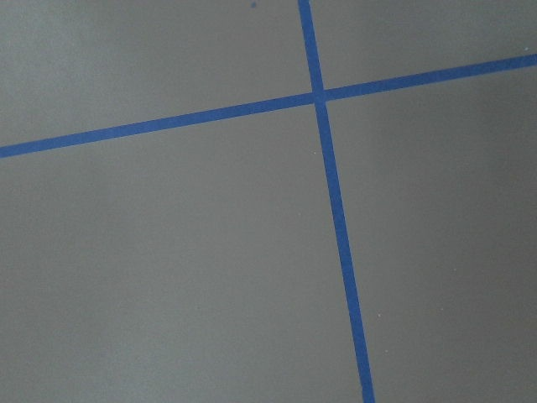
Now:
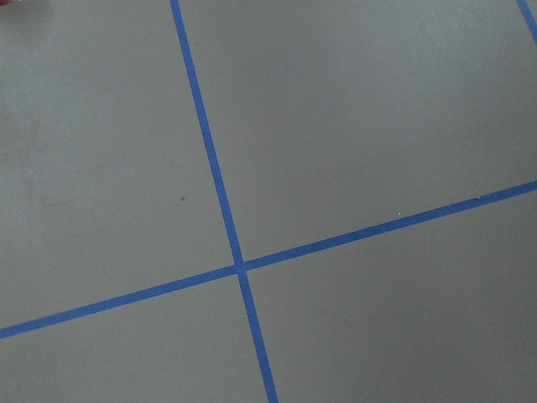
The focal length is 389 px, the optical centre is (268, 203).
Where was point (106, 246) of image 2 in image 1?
[158, 56]
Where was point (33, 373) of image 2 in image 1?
[67, 194]
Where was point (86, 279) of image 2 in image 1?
[132, 93]
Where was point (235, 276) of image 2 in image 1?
[312, 106]
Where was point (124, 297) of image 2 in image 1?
[176, 119]
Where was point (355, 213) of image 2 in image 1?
[470, 43]
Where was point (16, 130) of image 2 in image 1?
out of view
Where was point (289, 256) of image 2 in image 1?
[380, 88]
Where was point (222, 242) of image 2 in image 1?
[300, 63]
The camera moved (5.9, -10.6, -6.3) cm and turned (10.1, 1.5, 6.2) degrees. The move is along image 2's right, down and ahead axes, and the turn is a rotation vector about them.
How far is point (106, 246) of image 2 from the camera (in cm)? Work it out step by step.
In image 1: (158, 56)
Lens distortion: small
With the camera's turn undone = (158, 56) rotated by (-10.1, -1.5, -6.2) degrees = (141, 142)
Disparity in y = 142 - 246 = -104 px
Pixels from centre = 142 - 203 = -61 px
Depth = (focal length * move down - pixels from centre * move ahead) / disparity = (389 * (-10.6) - (-61) * (-6.3)) / (-104) = (-4123.4 - 384.3) / (-104) = -4507.7 / (-104) = 43.3 cm
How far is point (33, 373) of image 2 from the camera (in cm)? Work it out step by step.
In image 1: (67, 194)
Lens distortion: small
With the camera's turn undone = (67, 194) rotated by (-10.1, -1.5, -6.2) degrees = (54, 286)
Disparity in y = 286 - 373 = -87 px
Pixels from centre = 286 - 203 = 83 px
Depth = (focal length * move down - pixels from centre * move ahead) / disparity = (389 * (-10.6) - 83 * (-6.3)) / (-87) = (-4123.4 - (-522.9)) / (-87) = -3600.5 / (-87) = 41.4 cm
